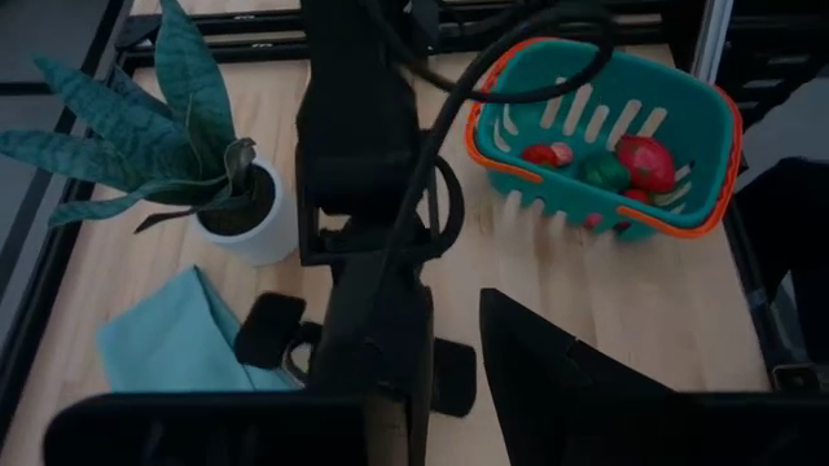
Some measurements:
> What's the spacing between the jaw tips and the light blue cloth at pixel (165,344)? I need it in inches. A rough figure will do. Leave out the unit.
16
> How far left or right, up or down, and forward or back must the fingertips move to reach the potted plant? I need it in inches. A rough figure will do.
left by 8; up by 0; forward by 9
> would 29 inches of forward travel leave the gripper short of the white pot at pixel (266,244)
No
> How far is the white pot laterally from where the fingertips are? I need it in inches. A rough figure will do.
left by 6
